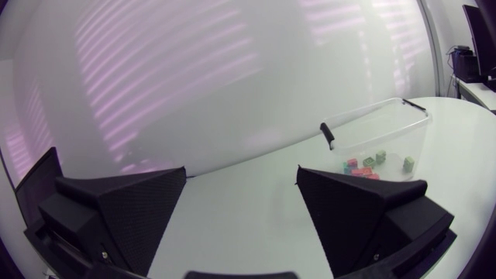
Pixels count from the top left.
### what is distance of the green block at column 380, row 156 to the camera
That's 0.289m.

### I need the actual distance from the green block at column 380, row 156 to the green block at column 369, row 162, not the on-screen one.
~0.032m

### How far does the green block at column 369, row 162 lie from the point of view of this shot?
It's 0.301m away.

